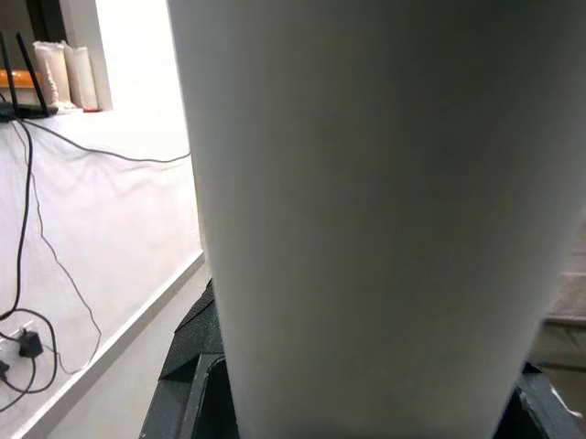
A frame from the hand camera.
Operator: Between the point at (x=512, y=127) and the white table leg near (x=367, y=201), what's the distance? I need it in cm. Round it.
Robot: About 2 cm.
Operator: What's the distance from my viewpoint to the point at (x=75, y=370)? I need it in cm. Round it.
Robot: 111 cm.
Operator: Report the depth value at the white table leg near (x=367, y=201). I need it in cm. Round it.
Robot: It's 5 cm away.
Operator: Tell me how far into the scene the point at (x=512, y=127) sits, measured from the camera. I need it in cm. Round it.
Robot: Roughly 5 cm.
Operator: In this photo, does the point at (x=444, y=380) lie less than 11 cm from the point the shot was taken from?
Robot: Yes
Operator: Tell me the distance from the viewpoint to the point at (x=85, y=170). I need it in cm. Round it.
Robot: 108 cm.
